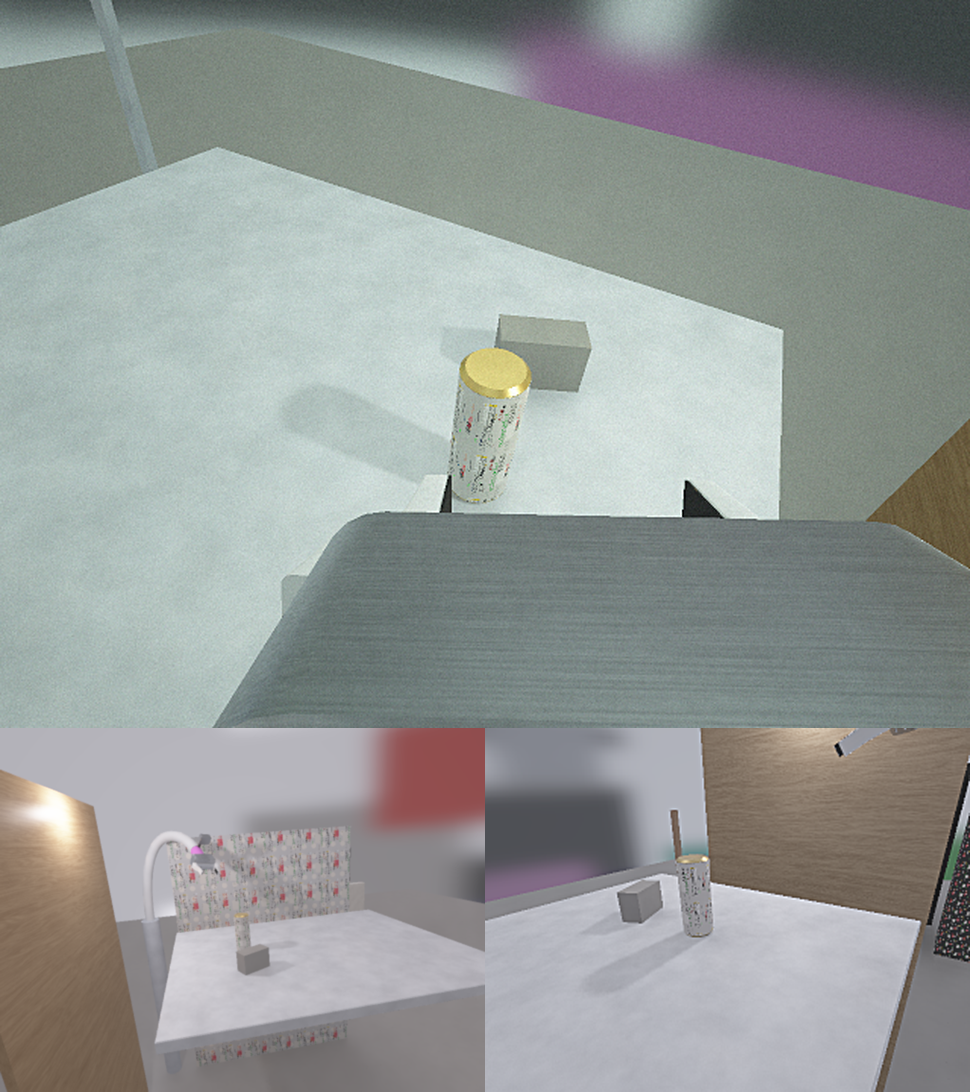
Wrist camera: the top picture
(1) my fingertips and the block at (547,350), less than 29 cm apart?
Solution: No
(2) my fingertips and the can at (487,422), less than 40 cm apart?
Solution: Yes
